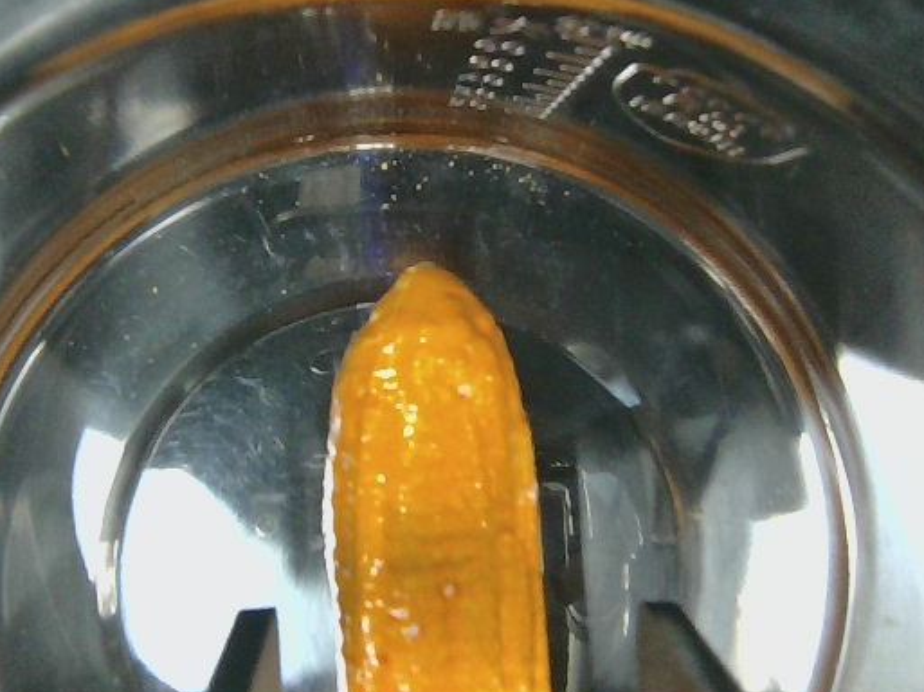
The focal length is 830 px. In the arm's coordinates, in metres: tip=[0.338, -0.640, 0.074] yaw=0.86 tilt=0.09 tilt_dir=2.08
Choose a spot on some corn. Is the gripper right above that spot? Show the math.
Corn: pixel (433, 525)
Going straight down, the gripper lands at: (456, 649)
Offset right in the image ≈ -0.005 m
Offset up in the image ≈ 0.027 m
Image right, in the arm's axes = (cos(yaw), sin(yaw)) = (cos(0.86), sin(0.86)) = (0.652, 0.758)
Image up, in the arm's axes = (-sin(yaw), cos(yaw)) = (-0.758, 0.652)
Move = offset right · image right + offset up · image up = -0.005 · (0.652, 0.758) + 0.027 · (-0.758, 0.652) = (-0.024, 0.014) m
Target = tip + move = (0.338, -0.640) + (-0.024, 0.014) = (0.314, -0.626) m
Length of the move = √((-0.024)² + 0.014²) = 0.028 m
Lined up (within 0.02 m)? 0.028 ≥ 0.02, so no
